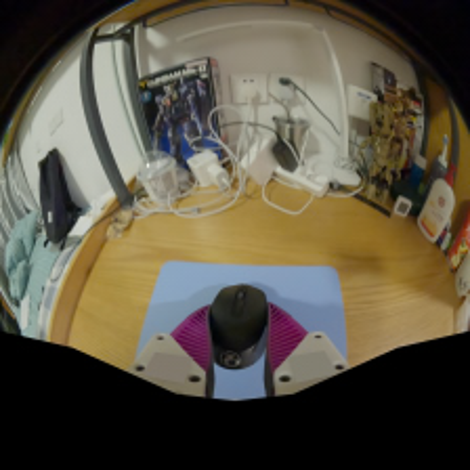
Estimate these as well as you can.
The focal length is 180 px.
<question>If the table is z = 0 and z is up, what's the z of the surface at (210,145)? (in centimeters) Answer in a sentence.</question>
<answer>It's 7.2 cm up.</answer>
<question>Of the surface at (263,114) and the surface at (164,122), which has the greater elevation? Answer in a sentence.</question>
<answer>The surface at (164,122) is higher.</answer>
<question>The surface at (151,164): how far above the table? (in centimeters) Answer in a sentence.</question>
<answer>Its height is 9.3 cm.</answer>
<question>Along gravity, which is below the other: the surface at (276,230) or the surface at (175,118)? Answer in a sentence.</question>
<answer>The surface at (276,230) is lower.</answer>
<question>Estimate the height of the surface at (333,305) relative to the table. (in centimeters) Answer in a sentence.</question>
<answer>It's 0.0 cm up.</answer>
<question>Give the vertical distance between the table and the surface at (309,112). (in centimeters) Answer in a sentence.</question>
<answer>It's 13.9 cm up.</answer>
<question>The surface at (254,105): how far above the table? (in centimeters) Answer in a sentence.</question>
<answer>Its height is 15.5 cm.</answer>
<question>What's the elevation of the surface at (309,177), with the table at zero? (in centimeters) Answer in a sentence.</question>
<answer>Its height is 3.6 cm.</answer>
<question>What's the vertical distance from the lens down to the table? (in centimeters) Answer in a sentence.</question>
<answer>The camera is at 22.7 cm.</answer>
